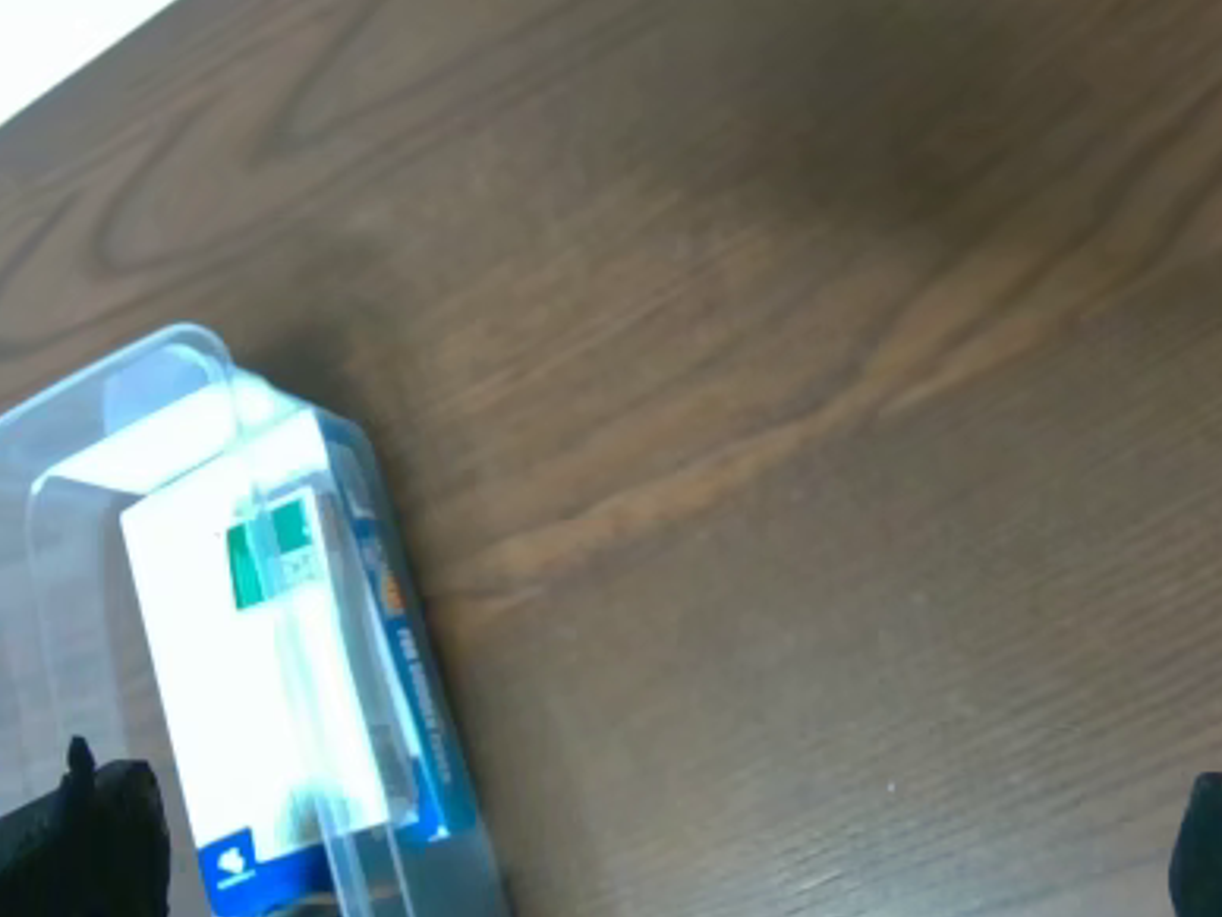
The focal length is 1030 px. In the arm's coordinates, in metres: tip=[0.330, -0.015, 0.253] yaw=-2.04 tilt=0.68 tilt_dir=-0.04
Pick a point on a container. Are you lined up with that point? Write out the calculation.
Container: at (64, 486)
Going straight down, the gripper lands at: (922, 719)
Gap right in the picture: about -0.311 m
Gap up in the picture: about 0.082 m
Picture right, in the arm's axes = (cos(yaw), sin(yaw)) = (cos(-2.04), sin(-2.04)) = (-0.452, -0.892)
Picture up, in the arm's axes = (-sin(yaw), cos(yaw)) = (0.892, -0.452)
Move = gap right * picture right + gap up * picture up = -0.311 * (-0.452, -0.892) + 0.082 * (0.892, -0.452) = (0.214, 0.240) m
Goal = tip + move = (0.330, -0.015) + (0.214, 0.240) = (0.544, 0.225) m
Distance to move = sqrt(0.214^2 + 0.240^2) = 0.322 m
Lined up (within 0.02 m)? 0.322 >= 0.02, so no
